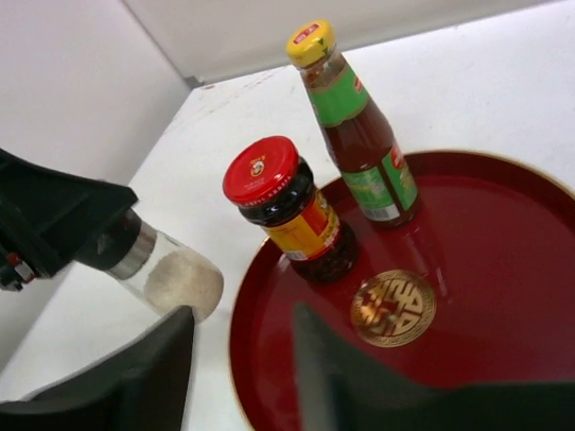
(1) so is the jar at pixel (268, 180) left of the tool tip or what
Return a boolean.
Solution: false
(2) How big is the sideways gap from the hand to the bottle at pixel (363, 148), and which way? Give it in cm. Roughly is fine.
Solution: 9 centimeters right
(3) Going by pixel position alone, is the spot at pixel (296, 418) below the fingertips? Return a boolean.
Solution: true
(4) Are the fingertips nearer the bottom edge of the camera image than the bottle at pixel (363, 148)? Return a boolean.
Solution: true
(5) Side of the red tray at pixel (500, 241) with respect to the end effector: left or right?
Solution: right
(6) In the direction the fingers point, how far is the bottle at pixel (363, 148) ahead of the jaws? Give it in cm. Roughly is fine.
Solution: around 19 centimeters
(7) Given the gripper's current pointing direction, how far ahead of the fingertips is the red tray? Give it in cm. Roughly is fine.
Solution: around 14 centimeters
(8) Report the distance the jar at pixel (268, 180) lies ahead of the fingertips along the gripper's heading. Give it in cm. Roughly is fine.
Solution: around 16 centimeters
